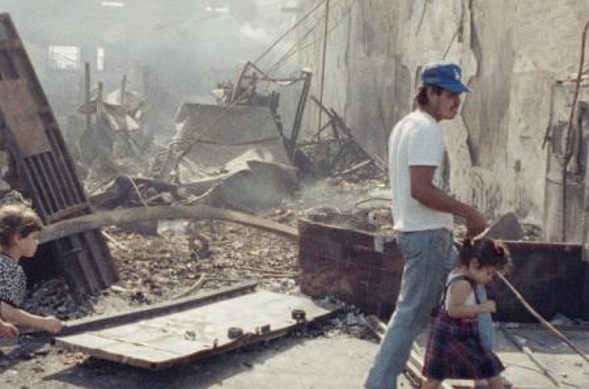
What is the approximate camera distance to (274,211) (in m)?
12.1

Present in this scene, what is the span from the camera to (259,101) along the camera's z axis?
16786 mm

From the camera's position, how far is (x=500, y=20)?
9726 mm

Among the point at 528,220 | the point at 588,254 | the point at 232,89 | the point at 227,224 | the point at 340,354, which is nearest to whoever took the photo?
the point at 340,354

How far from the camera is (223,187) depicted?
12052 millimetres

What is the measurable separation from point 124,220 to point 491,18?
5.37 m

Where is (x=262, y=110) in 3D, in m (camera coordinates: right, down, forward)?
(-0.64, -1.63, 15.30)

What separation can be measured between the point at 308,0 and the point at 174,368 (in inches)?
877

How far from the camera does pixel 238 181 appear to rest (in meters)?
12.4

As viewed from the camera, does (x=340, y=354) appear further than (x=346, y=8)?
No

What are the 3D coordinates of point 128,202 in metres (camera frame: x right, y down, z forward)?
(-2.16, 0.10, 10.10)

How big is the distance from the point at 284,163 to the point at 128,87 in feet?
55.9

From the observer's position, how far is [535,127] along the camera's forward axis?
8.57m

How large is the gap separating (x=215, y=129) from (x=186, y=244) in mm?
5917

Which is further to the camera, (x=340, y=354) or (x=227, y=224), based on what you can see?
(x=227, y=224)

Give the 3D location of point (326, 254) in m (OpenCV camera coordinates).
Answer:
(0.26, 0.52, 6.84)

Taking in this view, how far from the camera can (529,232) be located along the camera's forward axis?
27.7 ft

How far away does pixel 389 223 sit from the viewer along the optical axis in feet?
26.9

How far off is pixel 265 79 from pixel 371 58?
7.50ft

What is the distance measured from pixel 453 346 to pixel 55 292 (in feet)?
12.1

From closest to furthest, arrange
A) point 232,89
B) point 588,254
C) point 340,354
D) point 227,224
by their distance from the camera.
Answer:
point 340,354
point 588,254
point 227,224
point 232,89

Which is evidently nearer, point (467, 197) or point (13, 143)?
point (13, 143)

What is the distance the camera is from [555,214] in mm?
7946
